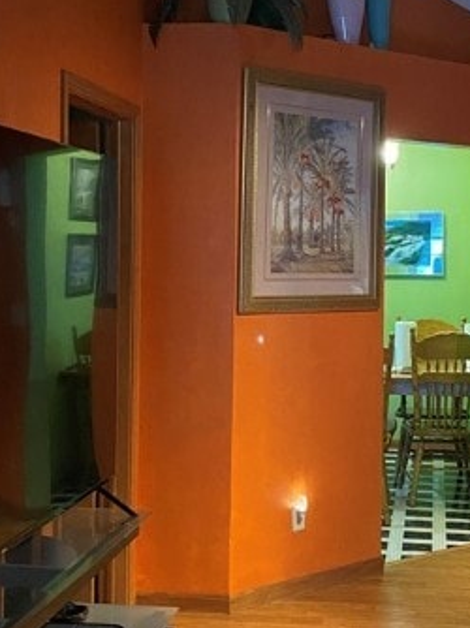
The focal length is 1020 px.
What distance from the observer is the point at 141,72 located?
157 inches

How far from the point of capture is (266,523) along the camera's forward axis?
418 cm

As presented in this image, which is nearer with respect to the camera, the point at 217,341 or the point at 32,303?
the point at 32,303

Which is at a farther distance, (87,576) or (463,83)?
(463,83)

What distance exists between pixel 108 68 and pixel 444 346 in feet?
9.31

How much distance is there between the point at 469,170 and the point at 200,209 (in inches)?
137

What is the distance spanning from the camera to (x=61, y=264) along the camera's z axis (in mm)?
2510

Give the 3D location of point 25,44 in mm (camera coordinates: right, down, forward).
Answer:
(-580, -750, 2842)

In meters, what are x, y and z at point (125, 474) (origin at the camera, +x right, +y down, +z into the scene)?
(-0.41, 0.61, 3.99)

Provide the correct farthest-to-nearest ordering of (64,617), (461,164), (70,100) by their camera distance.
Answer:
(461,164) > (70,100) > (64,617)

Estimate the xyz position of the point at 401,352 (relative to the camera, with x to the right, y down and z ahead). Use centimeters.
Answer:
(109, 25, 666)

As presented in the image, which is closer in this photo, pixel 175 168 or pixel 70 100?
pixel 70 100

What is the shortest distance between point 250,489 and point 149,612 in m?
1.26

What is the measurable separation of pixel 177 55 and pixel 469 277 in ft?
12.0

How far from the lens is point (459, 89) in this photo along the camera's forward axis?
4687mm

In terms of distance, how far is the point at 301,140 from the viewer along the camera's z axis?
13.6ft

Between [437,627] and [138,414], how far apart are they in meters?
1.41

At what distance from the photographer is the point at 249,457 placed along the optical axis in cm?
409

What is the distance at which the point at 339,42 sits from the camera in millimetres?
4241

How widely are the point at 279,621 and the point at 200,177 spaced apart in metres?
1.75

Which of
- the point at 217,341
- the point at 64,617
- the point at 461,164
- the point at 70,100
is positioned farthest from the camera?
the point at 461,164

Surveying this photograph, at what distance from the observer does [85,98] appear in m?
3.38

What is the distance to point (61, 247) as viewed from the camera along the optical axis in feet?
8.23
